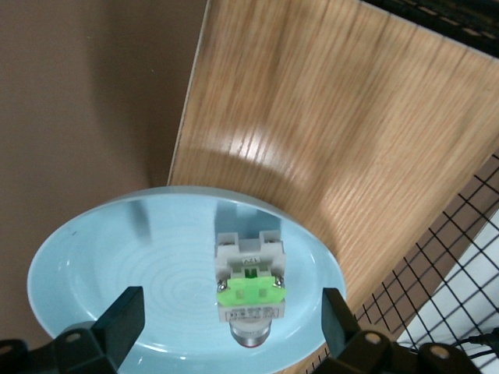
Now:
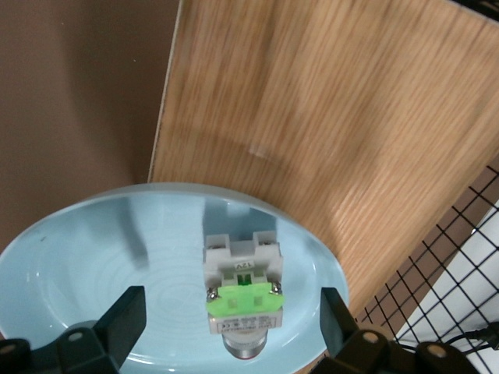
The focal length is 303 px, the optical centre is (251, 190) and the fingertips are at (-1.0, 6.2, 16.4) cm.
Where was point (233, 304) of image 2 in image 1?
[240, 295]
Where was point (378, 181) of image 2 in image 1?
[374, 187]
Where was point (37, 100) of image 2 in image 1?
[63, 106]
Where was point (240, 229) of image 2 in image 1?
[248, 228]
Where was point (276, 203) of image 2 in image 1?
[281, 206]
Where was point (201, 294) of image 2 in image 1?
[212, 287]
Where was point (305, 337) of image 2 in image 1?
[306, 330]
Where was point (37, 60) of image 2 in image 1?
[64, 70]
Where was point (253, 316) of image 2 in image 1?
[258, 307]
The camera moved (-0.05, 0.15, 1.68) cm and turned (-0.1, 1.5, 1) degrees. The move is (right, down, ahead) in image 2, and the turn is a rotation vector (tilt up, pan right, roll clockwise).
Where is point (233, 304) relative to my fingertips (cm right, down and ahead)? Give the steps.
Same point in image 1: (240, 295)
Lens distortion: small
Without the rotation = (240, 295) rotated by (0.1, -1.5, -1) degrees = (234, 295)
Parallax in y = 295 − 304 = -9 px, too small to triangulate
Depth ≈ 14.0 cm
Right of the camera = (x − centre x) × depth ÷ focal length = (233 − 251) × 14.0 ÷ 303 = -0.8 cm
Down from the camera = (y − centre y) × depth ÷ focal length = (304 − 190) × 14.0 ÷ 303 = 5.3 cm
Offset = (right, down, depth) − fingertips = (-0.8, 5.3, 14.0) − (-1.0, 6.2, 16.4) = (0.2, -0.9, -2.4) cm
Between the fingers? maybe
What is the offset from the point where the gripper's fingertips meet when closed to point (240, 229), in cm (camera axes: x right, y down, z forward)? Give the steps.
Same point in image 1: (248, 228)
Lens distortion: small
Without the rotation = (248, 228) rotated by (0.1, -1.5, -1) degrees = (241, 228)
Parallax in x = 241 − 240 = 1 px, too small to triangulate
Depth ≈ 14.6 cm
Right of the camera = (x − centre x) × depth ÷ focal length = (240 − 251) × 14.6 ÷ 303 = -0.5 cm
Down from the camera = (y − centre y) × depth ÷ focal length = (229 − 190) × 14.6 ÷ 303 = 1.9 cm
Offset = (right, down, depth) − fingertips = (-0.5, 1.9, 14.6) − (-1.0, 6.2, 16.4) = (0.5, -4.3, -1.8) cm
Between the fingers? no
